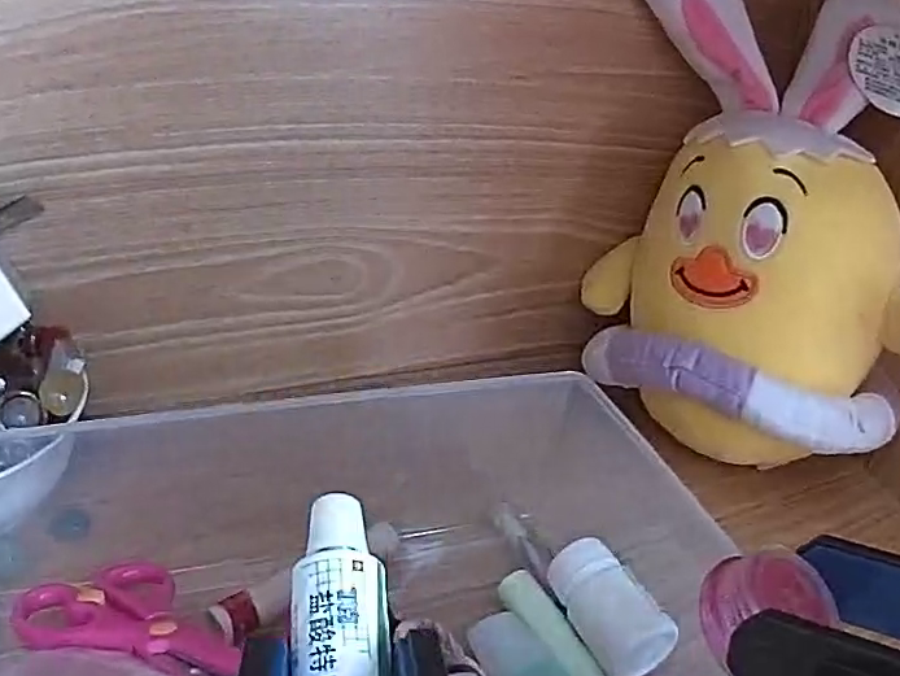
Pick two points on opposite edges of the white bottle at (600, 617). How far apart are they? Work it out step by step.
Actual size: about 2.7 cm
Endpoints: (579, 636), (638, 583)
Size in the image = sqrt((638 - 579)^2 + (636 - 583)^2) = 79 px
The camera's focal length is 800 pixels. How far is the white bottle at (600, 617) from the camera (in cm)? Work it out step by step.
Depth = focal length * actual size / size in the image = 800 * 2.7 / 79 = 27.3 cm
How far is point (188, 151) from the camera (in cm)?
32.7
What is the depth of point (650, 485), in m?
0.27
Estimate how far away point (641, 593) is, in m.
0.26
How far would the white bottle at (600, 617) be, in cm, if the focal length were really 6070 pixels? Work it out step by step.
Depth = focal length * actual size / size in the image = 6070 * 2.7 / 79 = 207.5 cm
